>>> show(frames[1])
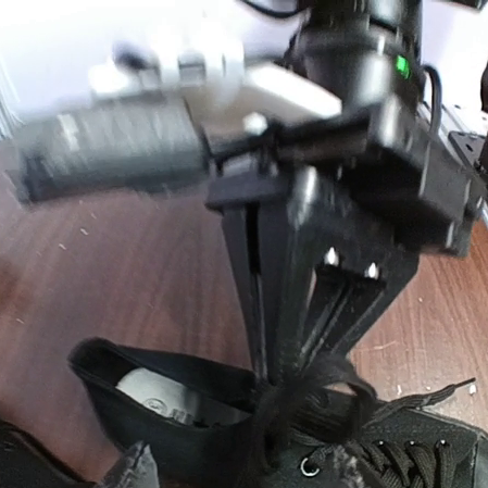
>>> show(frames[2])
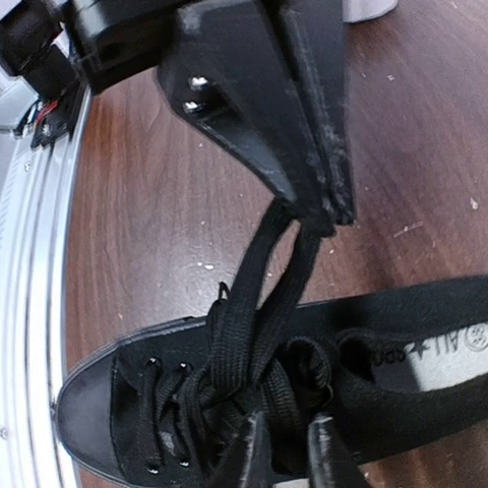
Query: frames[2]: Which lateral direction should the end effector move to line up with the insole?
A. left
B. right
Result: B.
